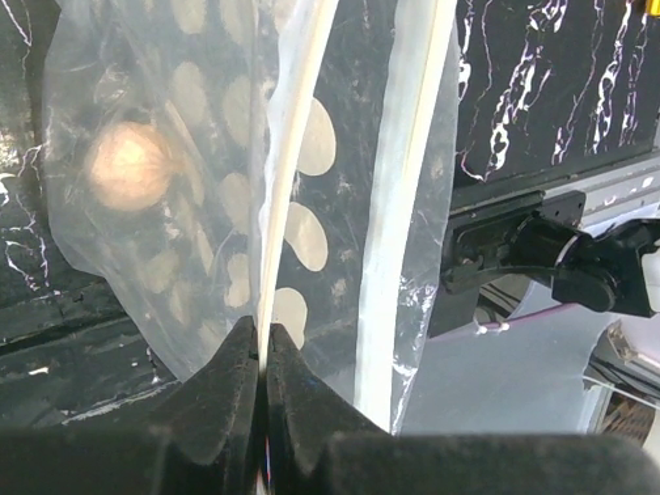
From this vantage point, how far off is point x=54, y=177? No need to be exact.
302 mm
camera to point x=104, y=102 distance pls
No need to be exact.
296 mm
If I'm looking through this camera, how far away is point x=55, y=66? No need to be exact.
283 mm
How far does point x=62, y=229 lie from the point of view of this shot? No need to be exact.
314 mm
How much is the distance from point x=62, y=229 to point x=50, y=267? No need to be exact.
26 mm
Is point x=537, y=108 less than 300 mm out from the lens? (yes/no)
no
